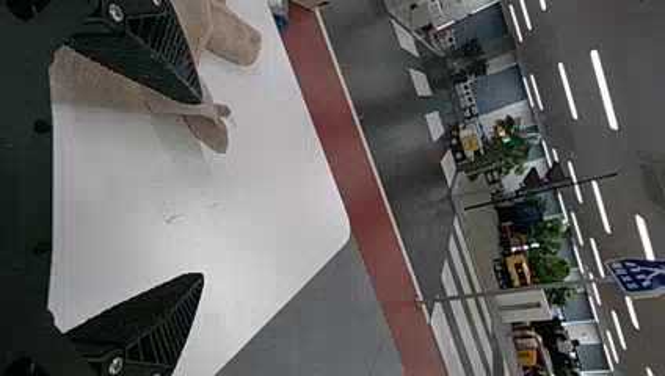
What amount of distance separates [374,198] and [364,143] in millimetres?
545

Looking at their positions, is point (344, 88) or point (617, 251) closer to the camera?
point (344, 88)

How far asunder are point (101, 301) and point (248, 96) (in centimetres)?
29.2

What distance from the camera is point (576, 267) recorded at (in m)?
11.973

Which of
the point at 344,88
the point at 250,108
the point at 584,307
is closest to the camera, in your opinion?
the point at 250,108

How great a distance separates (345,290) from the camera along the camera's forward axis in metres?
2.101

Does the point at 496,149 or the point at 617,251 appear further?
the point at 496,149

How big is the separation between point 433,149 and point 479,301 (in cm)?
280.4

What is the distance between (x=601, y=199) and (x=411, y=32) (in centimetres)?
554.2

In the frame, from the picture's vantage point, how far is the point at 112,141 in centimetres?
27.1

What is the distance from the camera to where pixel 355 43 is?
3814 mm

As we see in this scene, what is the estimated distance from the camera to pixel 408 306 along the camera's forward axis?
9.789 feet

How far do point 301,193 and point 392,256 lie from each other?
2635mm

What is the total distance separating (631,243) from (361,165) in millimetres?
6106

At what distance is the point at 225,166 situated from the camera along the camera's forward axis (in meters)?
0.370

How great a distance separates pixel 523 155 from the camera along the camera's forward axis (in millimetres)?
8375

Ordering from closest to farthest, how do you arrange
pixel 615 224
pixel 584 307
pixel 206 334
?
pixel 206 334 → pixel 615 224 → pixel 584 307

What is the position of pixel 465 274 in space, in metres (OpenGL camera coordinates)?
(2.059, -1.430, -5.487)

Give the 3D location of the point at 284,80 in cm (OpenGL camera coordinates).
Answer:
(-8.3, 16.7, -53.4)

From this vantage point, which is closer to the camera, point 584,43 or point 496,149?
point 584,43

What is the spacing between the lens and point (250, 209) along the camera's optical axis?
385mm

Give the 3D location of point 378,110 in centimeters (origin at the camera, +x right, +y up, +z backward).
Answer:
(46.6, 86.6, -386.8)

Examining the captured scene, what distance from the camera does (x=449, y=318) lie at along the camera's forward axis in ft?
13.166
